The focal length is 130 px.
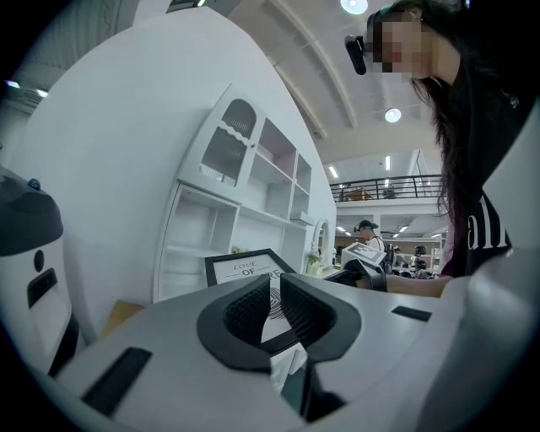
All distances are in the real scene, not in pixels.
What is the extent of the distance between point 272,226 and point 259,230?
161mm

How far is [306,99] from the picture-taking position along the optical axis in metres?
3.43

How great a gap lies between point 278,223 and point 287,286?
939 mm

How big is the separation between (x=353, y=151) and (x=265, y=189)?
4.90 m

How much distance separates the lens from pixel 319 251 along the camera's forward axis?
84.40 inches

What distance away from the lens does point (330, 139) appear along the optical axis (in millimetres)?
4469

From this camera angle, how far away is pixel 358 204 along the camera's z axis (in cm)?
399.4

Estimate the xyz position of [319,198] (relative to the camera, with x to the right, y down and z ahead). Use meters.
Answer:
(0.823, -0.269, 2.079)

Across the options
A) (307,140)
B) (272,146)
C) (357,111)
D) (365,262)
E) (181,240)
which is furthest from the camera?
(357,111)

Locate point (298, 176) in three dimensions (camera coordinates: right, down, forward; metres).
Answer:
(0.293, -0.405, 1.319)

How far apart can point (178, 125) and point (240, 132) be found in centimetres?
40.9

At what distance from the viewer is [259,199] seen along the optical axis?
107.2 centimetres

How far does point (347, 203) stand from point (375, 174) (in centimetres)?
195.2

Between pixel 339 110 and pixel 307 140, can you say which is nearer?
pixel 307 140

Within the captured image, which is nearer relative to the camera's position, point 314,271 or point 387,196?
point 314,271

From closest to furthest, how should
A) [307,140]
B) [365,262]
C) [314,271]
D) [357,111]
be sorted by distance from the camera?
[365,262]
[314,271]
[307,140]
[357,111]

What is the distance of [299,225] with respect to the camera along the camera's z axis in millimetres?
1037

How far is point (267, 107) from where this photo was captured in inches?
46.65

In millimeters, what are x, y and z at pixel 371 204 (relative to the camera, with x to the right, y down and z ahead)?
(3426, -337, 3675)

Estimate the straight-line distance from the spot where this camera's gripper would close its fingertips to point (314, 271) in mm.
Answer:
1757

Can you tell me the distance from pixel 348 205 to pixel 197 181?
4889 mm

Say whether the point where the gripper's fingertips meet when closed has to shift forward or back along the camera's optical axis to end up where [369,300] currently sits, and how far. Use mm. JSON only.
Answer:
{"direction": "back", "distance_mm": 55}

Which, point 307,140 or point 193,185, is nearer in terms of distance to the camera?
point 193,185

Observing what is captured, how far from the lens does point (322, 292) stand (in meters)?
0.07

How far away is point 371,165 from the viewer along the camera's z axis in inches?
168.59

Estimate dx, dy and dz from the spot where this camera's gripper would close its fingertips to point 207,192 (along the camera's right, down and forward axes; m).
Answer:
(-0.281, -0.148, 0.407)

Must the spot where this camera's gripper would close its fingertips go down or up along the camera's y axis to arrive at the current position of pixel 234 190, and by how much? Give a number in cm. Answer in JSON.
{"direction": "up", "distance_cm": 17.1}
